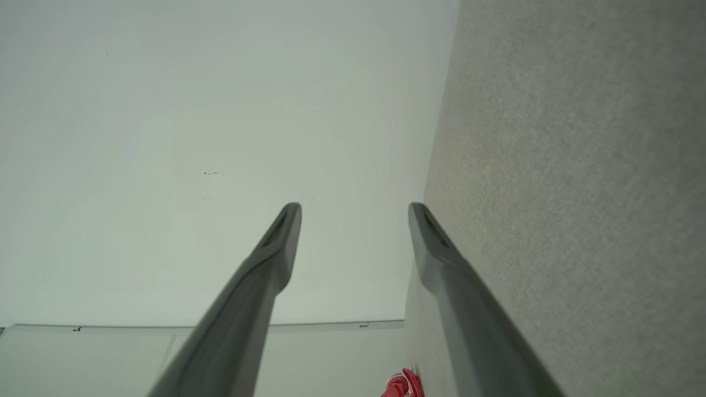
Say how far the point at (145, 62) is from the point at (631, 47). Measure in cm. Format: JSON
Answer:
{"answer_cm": 72.2}
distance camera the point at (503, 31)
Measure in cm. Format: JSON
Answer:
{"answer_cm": 20.9}
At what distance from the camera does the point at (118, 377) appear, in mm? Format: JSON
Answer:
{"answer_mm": 895}
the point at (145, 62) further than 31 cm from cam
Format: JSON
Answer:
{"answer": true}
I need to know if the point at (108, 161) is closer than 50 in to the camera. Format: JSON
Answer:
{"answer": true}
